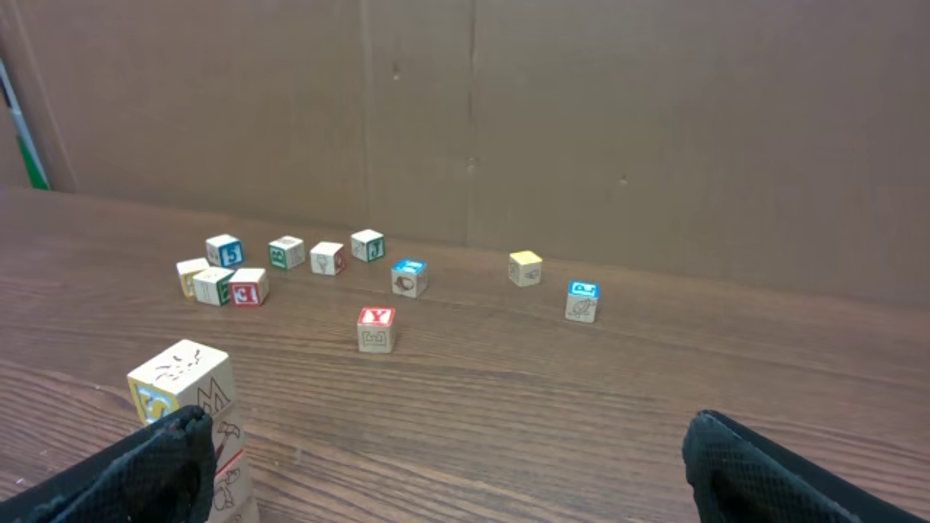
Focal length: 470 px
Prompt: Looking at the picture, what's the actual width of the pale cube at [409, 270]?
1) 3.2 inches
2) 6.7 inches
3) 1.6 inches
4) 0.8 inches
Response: 3)

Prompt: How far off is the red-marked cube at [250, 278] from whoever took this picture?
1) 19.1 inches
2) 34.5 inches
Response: 1)

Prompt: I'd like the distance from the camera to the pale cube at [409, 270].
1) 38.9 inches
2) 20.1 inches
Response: 2)

